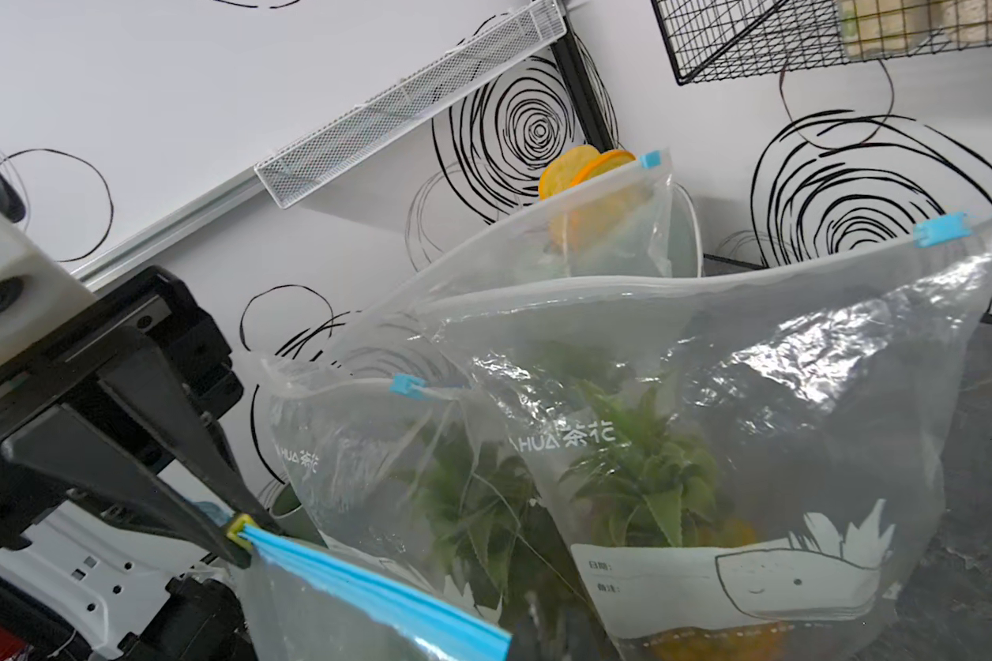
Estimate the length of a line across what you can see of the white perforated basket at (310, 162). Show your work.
Physical size ≈ 45.2 cm
Edges: (266, 189), (559, 9)
Size in the image = √((559 - 266)² + (189 - 9)²) = 344 px
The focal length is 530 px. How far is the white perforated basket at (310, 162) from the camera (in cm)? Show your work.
Depth = focal length · physical size / size in the image = 530 · 45.2 / 344 = 69.6 cm
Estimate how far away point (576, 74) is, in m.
0.851
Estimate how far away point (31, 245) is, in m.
0.139
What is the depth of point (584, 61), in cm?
84.1
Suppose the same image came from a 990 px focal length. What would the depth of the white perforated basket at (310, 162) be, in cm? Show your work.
Depth = focal length · physical size / size in the image = 990 · 45.2 / 344 = 130.1 cm
